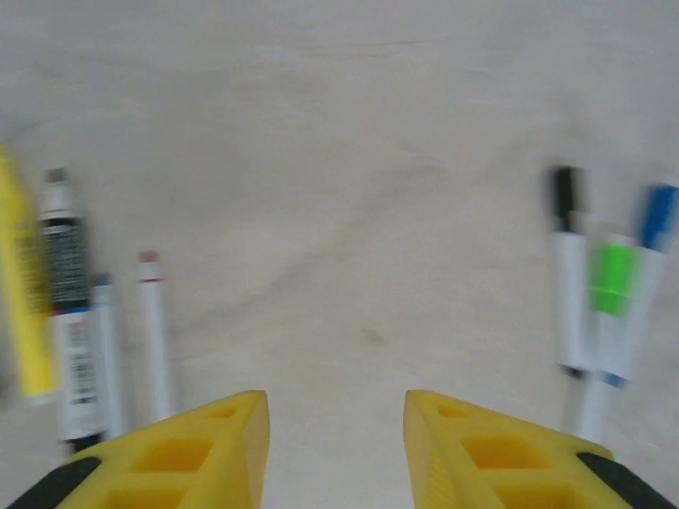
Operator: Which horizontal direction should the dark-labelled marker near <67, 308> be moved so that it is in the centre of the image, not off to one side?
1: right 2: left
Robot: 1
Operator: Along the camera's axes, how far is it from the dark-labelled marker near <67, 308> to the yellow highlighter near <23, 298> in each of left/right, up/down and forward/back? Use millimeters. A rough figure will do.
Robot: Left: 20 millimetres; up: 4 millimetres; back: 0 millimetres.
